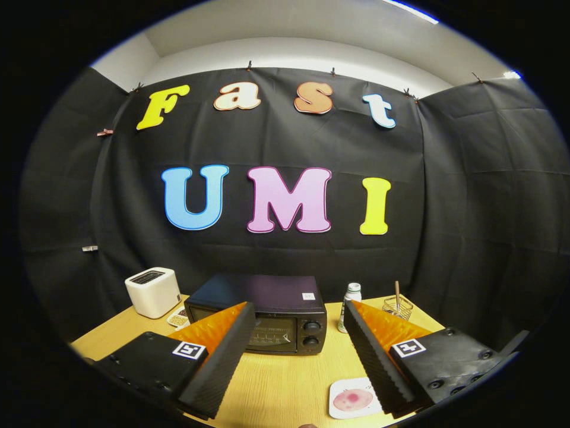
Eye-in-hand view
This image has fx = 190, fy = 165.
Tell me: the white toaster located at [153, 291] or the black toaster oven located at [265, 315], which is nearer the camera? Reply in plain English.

The black toaster oven is closer to the camera.

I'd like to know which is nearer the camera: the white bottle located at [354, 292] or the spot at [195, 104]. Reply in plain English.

It looks like the white bottle located at [354, 292] is nearer.

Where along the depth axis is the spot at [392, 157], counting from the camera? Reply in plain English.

Looks like 0.912 m.

